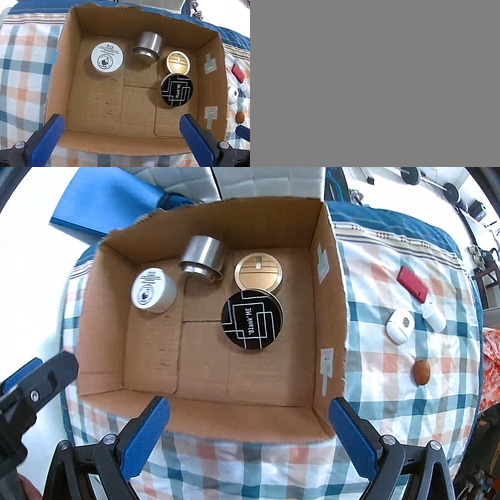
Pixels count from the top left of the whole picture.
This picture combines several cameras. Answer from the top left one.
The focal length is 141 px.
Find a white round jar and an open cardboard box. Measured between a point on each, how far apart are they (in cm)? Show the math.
White round jar: at (107, 59), depth ≈ 29.2 cm
Open cardboard box: at (60, 78), depth ≈ 23.9 cm
Gap in the image plane ≈ 8.9 cm
Depth gap = 29.2 - 23.9 = 5.3 cm
Straight-line distance = sqrt(gap in the image plane^2 + depth gap^2) = sqrt(8.9^2 + 5.3^2) = 10.4 cm
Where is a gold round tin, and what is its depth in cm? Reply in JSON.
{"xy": [178, 60], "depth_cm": 31.8}
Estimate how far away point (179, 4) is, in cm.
72.1
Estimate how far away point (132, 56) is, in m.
0.34
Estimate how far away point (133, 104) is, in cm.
31.5
